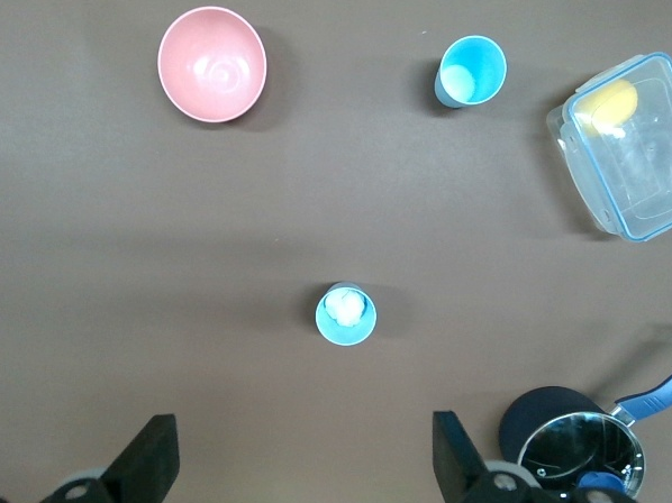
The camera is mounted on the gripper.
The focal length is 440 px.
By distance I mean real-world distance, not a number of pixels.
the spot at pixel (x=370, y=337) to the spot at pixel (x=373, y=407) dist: 112 mm
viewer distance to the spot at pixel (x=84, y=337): 645 mm
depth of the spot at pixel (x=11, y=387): 660 mm
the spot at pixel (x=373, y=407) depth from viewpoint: 656 mm
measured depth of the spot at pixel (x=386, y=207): 607 mm
